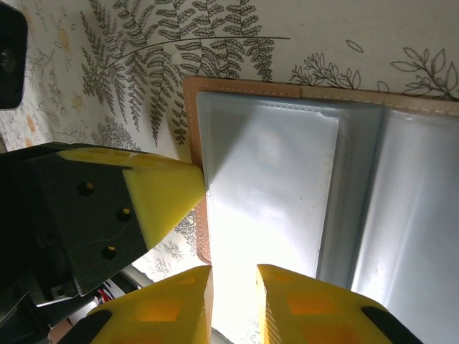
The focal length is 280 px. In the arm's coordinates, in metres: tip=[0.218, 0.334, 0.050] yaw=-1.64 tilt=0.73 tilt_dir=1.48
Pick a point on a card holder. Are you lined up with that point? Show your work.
Card holder: pixel (287, 186)
Going straight down, the gripper lands at: (281, 237)
Gap right in the image ≈ 0.001 m
Gap up in the image ≈ 0.024 m
Image right, in the arm's axes = (cos(yaw), sin(yaw)) = (cos(-1.64), sin(-1.64)) = (-0.069, -0.998)
Image up, in the arm's axes = (-sin(yaw), cos(yaw)) = (0.998, -0.069)
Move = gap right × image right + gap up × image up = 0.001 × (-0.069, -0.998) + 0.024 × (0.998, -0.069) = (0.024, -0.003) m
Goal = tip + move = (0.218, 0.334) + (0.024, -0.003) = (0.242, 0.331) m
Distance to move = √(0.024² + (-0.003)²) = 0.024 m
Lined up (within 0.02 m)? 0.024 ≥ 0.02, so no
